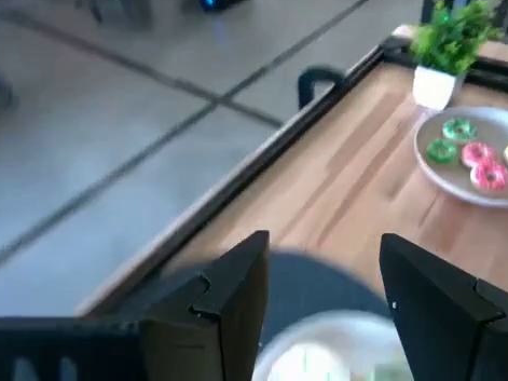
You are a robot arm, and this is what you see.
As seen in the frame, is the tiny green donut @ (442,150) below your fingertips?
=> no
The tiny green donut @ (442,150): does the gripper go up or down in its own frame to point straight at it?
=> down
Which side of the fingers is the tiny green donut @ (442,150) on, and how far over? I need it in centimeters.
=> 19.4 cm to the right
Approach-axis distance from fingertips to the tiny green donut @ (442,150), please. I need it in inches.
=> 15.6 in
